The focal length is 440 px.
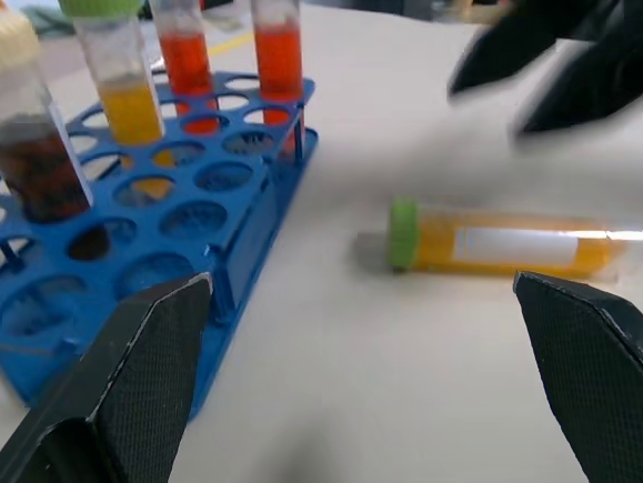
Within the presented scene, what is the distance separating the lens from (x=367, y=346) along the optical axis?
186mm

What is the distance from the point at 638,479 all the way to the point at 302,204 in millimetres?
224

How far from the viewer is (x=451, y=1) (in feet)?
3.137

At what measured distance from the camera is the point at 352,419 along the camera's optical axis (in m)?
0.160

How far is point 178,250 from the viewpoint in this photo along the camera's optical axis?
17.1cm

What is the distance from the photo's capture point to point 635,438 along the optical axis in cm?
6.2

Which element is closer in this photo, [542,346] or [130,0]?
[542,346]

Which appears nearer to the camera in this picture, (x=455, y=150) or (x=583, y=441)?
(x=583, y=441)

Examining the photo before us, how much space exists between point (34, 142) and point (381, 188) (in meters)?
0.186

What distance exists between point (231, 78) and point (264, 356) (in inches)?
8.53

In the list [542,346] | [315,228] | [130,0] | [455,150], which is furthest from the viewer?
[455,150]

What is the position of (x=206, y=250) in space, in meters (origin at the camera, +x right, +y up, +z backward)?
(-0.044, -0.003, -0.171)

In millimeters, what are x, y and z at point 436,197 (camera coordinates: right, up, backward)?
(71, 27, -271)

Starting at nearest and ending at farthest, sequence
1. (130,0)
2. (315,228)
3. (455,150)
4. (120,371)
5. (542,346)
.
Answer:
(120,371) < (542,346) < (130,0) < (315,228) < (455,150)

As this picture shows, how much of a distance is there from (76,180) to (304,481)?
0.151m

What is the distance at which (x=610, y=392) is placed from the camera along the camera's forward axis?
0.067 meters

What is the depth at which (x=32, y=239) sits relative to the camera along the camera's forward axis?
0.180 metres

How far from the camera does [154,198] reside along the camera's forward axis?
0.218m

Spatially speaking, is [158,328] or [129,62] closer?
[158,328]

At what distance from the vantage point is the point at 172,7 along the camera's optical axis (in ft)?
0.865

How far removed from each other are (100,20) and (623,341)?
8.95 inches

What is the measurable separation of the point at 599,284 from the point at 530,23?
12.6 cm

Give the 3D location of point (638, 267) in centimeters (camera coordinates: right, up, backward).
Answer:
(16.0, -1.3, -22.0)
